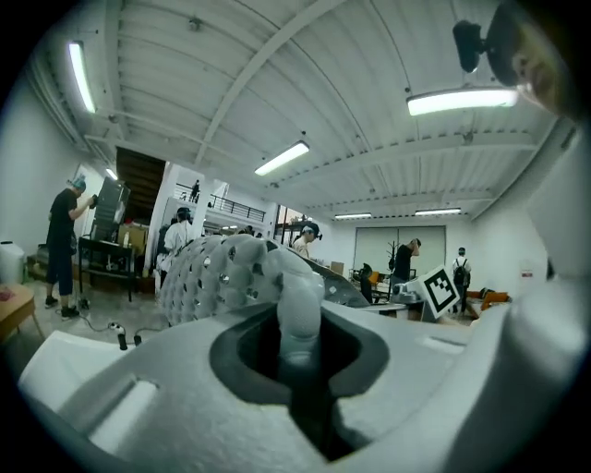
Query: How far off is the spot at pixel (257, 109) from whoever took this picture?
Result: Roughly 1.39 m.
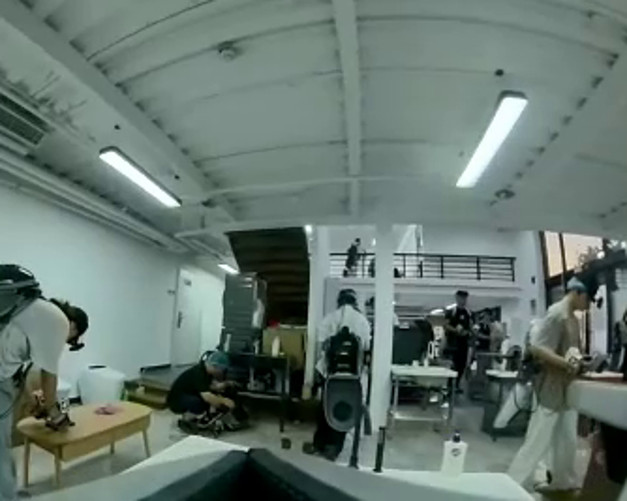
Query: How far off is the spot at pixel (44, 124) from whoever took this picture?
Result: Roughly 1.70 m.
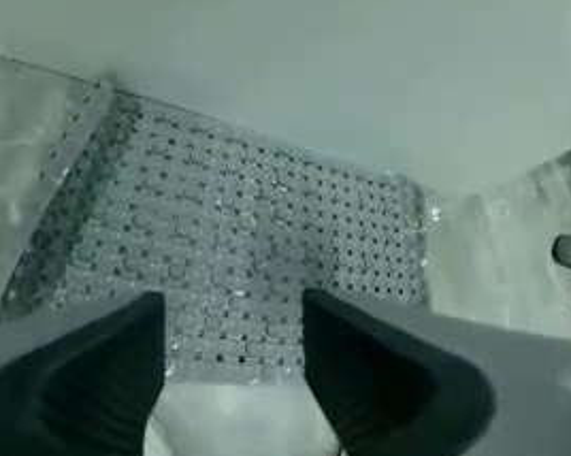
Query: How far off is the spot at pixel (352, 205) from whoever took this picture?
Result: Roughly 0.56 m.
